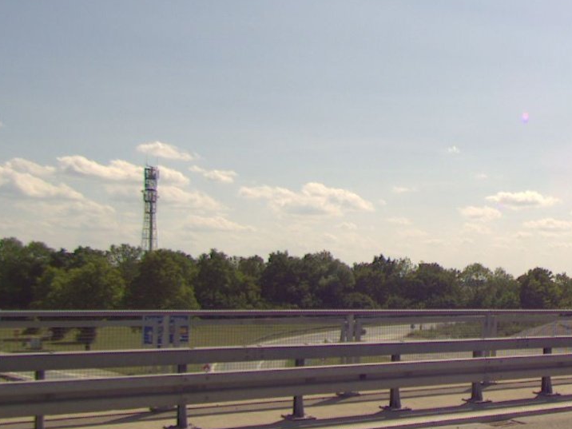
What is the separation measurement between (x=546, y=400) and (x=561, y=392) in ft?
2.23

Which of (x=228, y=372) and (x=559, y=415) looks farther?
(x=559, y=415)

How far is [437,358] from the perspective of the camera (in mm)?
11194

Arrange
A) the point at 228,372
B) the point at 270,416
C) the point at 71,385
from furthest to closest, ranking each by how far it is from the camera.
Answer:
the point at 270,416 > the point at 228,372 > the point at 71,385

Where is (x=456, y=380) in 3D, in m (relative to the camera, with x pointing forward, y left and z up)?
(9.72, -2.13, -2.01)

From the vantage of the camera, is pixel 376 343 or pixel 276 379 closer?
pixel 276 379

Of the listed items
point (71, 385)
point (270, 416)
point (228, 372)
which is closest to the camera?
point (71, 385)

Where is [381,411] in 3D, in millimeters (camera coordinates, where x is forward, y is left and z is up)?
(9409, -1128, -2273)

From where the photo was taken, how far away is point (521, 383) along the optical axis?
38.0 feet

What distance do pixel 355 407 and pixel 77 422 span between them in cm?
308

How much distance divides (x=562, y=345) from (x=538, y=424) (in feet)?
7.76

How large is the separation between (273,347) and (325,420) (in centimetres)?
98

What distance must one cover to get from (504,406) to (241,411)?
332cm

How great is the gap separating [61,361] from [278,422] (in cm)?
228

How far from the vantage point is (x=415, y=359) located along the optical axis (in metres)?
11.0

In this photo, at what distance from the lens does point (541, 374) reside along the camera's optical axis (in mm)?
10387

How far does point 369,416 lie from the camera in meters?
9.17

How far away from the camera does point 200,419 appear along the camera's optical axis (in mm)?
8984

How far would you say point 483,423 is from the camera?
9004 millimetres

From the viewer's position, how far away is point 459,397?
10435mm

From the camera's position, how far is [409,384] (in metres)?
9.42

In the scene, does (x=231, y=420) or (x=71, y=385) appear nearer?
(x=71, y=385)

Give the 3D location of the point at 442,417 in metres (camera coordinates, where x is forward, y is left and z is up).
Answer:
(9.12, -1.83, -2.30)
